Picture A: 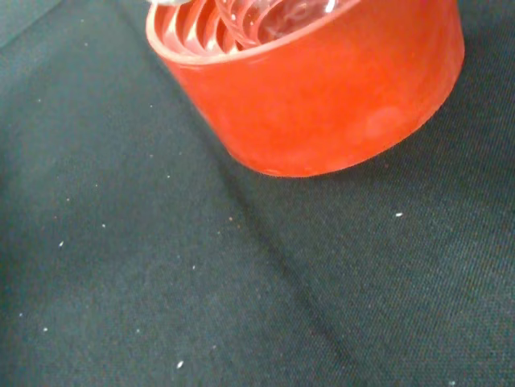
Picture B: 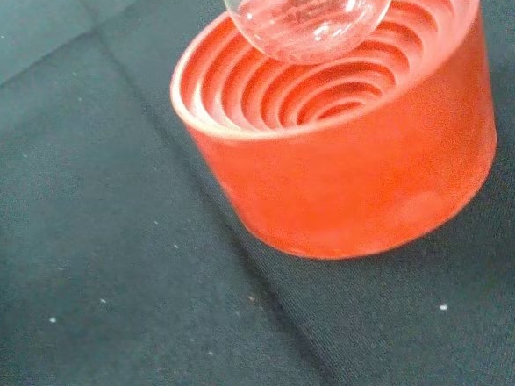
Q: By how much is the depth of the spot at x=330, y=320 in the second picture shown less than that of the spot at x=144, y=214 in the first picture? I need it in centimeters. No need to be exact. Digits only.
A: 3
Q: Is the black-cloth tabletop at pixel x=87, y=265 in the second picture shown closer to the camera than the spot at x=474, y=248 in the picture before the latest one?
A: No
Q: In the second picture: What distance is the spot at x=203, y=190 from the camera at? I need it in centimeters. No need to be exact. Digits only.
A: 21
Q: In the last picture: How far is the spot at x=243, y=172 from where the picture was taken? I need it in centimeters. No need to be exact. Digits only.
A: 15
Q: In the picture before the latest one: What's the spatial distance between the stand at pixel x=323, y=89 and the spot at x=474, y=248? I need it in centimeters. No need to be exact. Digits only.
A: 6
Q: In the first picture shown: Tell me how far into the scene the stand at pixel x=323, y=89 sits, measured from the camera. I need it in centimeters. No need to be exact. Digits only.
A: 13
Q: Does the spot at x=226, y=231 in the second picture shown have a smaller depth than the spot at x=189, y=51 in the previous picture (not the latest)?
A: No
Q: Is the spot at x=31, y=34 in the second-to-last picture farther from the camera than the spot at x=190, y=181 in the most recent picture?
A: Yes
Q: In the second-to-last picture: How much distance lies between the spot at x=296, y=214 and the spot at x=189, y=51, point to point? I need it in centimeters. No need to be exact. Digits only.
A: 6
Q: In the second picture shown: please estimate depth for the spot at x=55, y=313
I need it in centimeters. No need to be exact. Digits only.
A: 19
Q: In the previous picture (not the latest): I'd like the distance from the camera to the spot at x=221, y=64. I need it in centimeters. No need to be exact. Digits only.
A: 13
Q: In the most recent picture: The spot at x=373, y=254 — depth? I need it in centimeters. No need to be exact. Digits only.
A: 16
